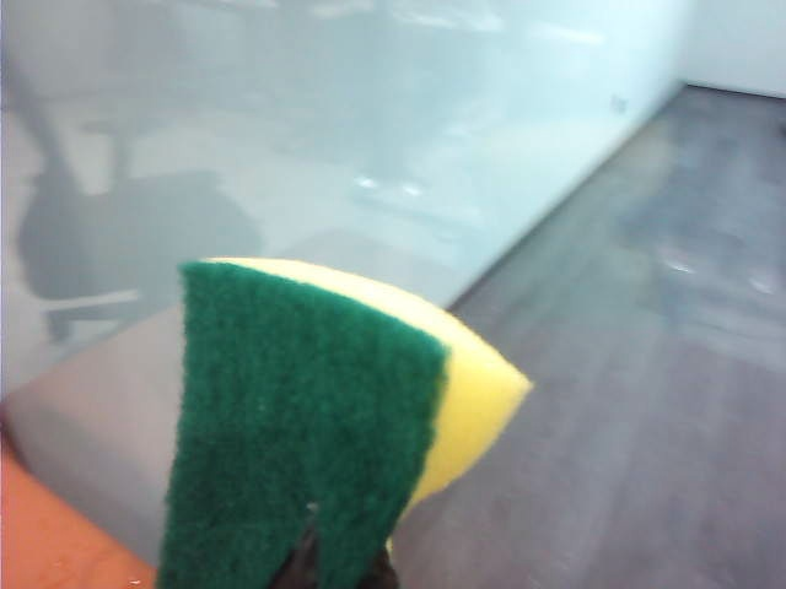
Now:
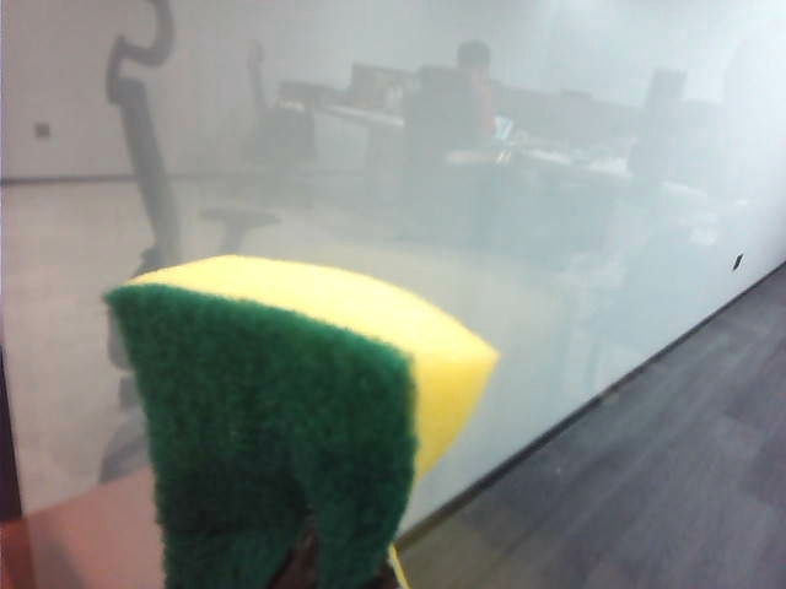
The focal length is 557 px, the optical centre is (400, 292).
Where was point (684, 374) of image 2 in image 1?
[584, 219]
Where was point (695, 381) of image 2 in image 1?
[594, 222]
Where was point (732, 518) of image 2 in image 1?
[632, 329]
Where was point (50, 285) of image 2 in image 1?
out of view
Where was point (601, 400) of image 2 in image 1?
[513, 255]
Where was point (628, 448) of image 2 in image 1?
[540, 291]
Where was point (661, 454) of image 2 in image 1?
[569, 290]
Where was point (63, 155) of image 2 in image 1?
out of view
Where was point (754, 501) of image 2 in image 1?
[649, 312]
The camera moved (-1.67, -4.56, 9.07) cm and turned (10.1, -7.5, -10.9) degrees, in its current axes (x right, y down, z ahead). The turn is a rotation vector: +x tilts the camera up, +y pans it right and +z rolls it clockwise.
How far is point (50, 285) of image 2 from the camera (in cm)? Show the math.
In image 1: out of view, so can't triangulate
Estimated depth ≈ 51.7 cm
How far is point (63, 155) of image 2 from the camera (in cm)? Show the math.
In image 1: out of view, so can't triangulate
Estimated depth ≈ 48.5 cm
